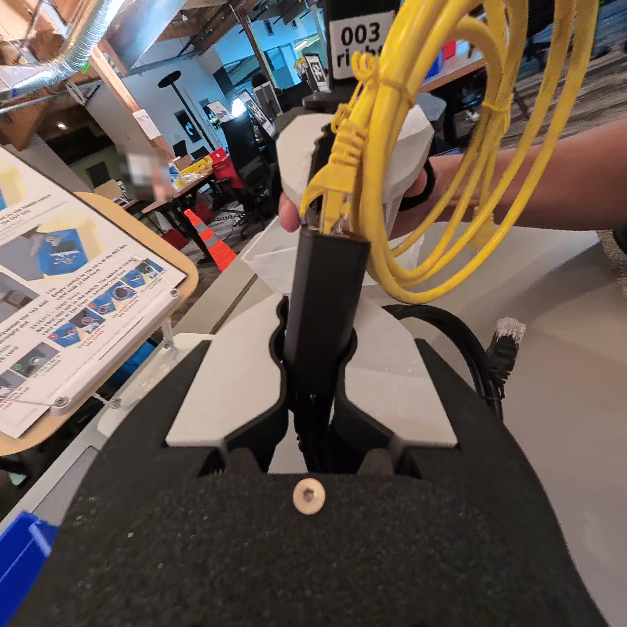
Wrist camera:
[request] Can you tell if pixel 28,31 is more than 6 feet away from the camera? (yes/no)
[reply] yes
[request] how much behind pixel 417,361 is pixel 460,64
Reply in plain English.
[reply] From the viewpoint, pixel 460,64 is farther than pixel 417,361 by approximately 3.9 feet.
[request] Seen from the camera, which is farther off, pixel 211,106 or pixel 373,85? Reply in plain English.
[reply] For pixel 211,106 versus pixel 373,85, the deeper object is pixel 211,106.
